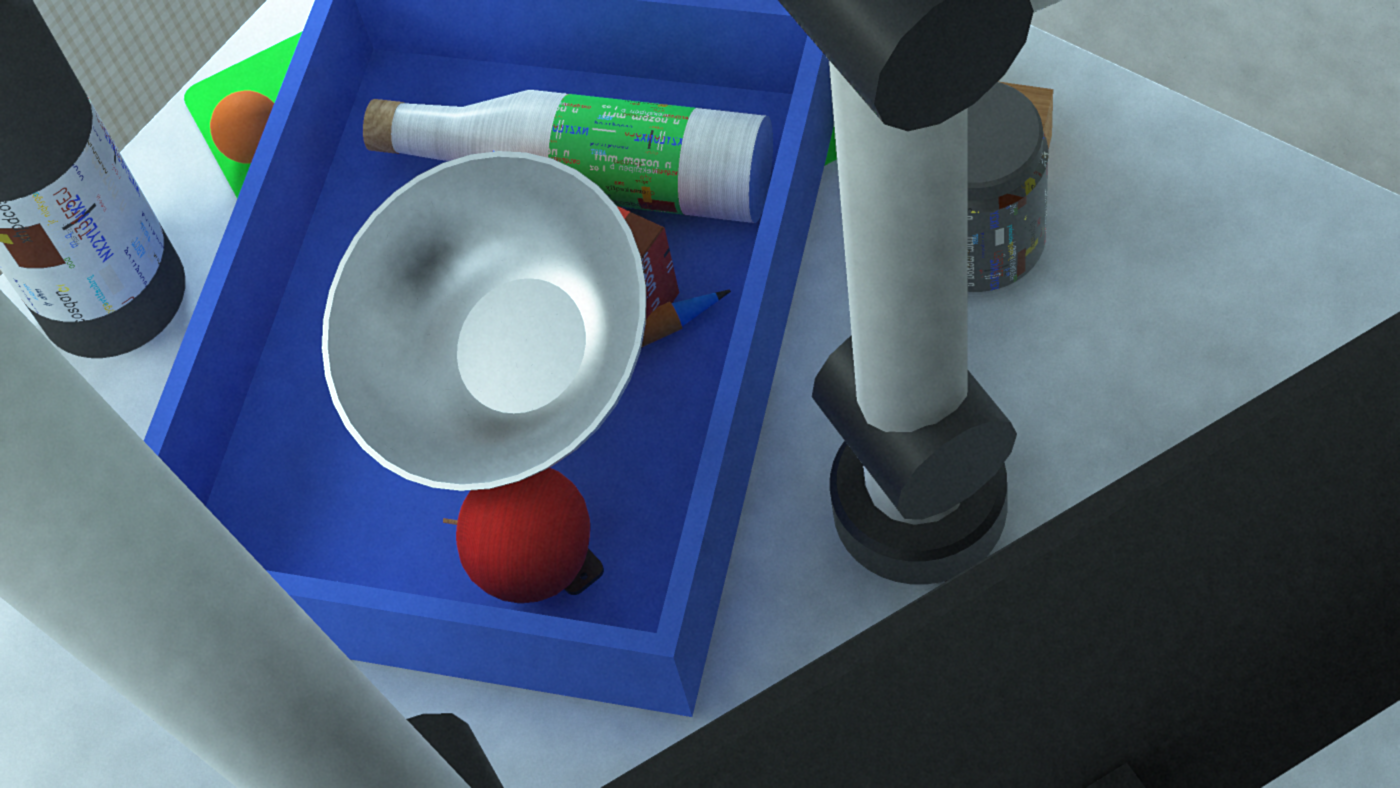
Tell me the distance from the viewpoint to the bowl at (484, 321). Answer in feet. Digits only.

3.9

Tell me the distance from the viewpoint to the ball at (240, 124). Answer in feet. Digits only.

4.3

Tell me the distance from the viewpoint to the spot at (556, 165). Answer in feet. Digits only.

3.7

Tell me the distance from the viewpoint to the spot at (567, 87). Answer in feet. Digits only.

4.4

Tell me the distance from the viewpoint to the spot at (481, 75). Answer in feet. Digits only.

4.4

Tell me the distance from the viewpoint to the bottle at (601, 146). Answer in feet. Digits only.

4.1

